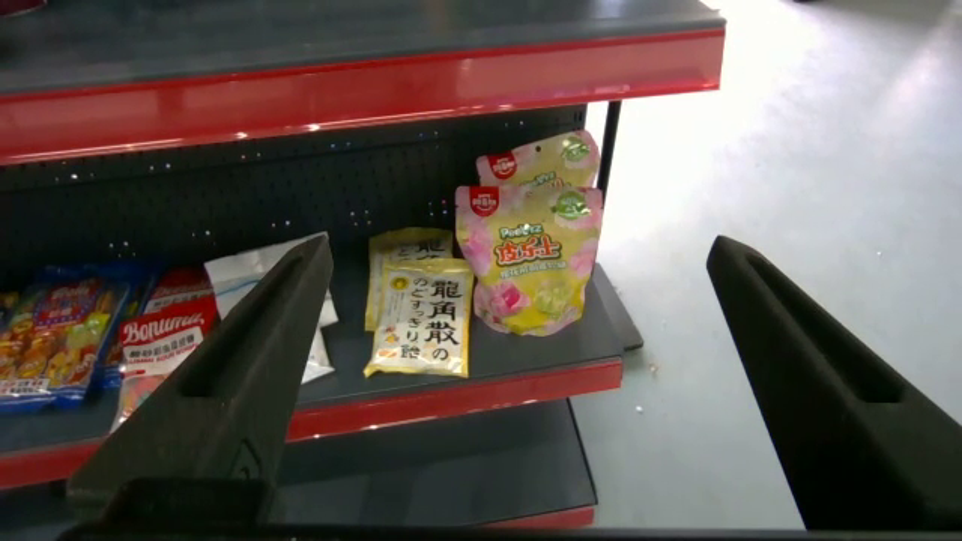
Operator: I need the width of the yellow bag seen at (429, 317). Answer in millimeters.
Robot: 120 mm
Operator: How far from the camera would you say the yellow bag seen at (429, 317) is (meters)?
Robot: 0.671 m
